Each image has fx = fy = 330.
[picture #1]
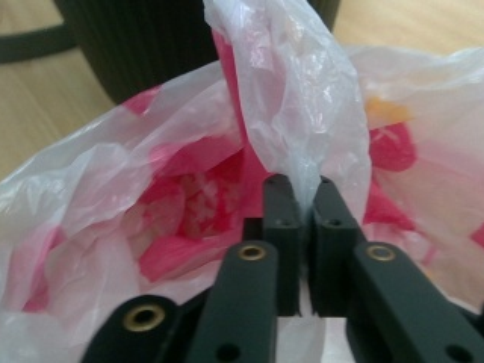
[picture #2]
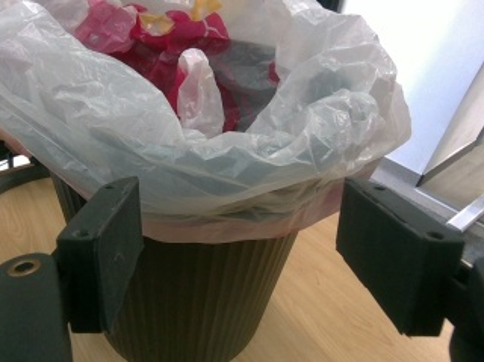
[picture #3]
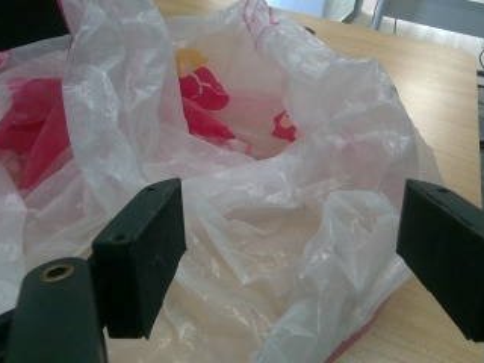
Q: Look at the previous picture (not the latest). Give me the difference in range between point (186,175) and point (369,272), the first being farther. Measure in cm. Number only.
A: 5
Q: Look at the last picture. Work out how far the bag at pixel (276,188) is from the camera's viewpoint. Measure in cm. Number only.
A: 20
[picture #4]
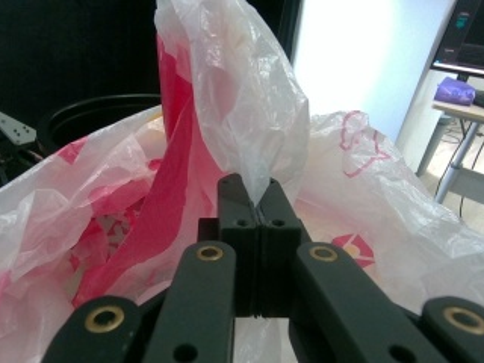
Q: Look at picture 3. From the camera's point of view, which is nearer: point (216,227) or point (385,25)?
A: point (216,227)
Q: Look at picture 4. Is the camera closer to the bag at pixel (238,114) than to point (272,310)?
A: nope
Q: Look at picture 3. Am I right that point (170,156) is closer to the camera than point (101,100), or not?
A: nope
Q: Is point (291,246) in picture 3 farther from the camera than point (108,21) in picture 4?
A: nope
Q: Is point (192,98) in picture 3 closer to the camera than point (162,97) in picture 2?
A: nope
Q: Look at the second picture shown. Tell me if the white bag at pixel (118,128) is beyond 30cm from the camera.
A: nope
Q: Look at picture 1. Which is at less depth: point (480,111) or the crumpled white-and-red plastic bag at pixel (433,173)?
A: point (480,111)
